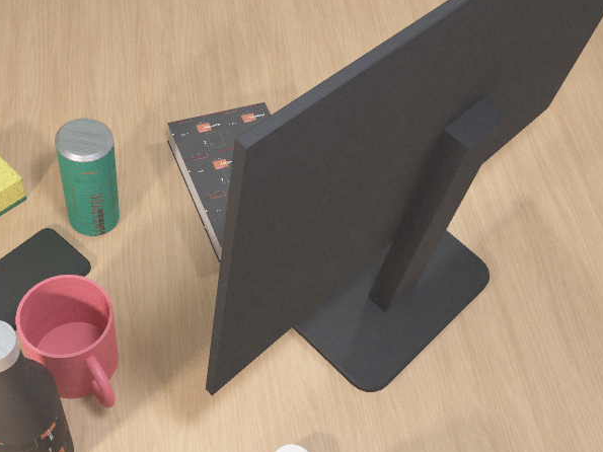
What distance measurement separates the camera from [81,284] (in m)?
0.696

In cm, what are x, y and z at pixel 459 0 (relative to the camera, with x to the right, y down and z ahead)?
(9.2, -13.2, 45.1)

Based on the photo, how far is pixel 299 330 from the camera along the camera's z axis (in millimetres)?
785

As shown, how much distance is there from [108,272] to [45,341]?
0.316 feet

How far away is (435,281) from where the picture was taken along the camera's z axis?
2.758 ft

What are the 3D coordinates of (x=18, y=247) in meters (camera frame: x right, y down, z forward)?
(-0.288, 0.022, 0.790)

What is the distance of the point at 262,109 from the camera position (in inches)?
35.94

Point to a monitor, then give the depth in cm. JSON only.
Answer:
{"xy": [387, 180], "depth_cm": 58.2}

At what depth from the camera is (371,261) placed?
2.763ft

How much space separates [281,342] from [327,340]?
47 mm

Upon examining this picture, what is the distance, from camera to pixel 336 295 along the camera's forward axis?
0.812 meters

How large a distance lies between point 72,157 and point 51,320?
15.7 centimetres

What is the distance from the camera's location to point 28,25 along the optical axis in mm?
976

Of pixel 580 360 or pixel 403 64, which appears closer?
pixel 403 64

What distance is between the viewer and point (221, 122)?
0.893 metres

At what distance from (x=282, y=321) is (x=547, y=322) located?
35.9 centimetres

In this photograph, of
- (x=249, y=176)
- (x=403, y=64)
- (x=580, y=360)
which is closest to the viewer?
(x=249, y=176)

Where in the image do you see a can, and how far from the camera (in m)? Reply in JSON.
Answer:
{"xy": [88, 175], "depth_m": 0.730}
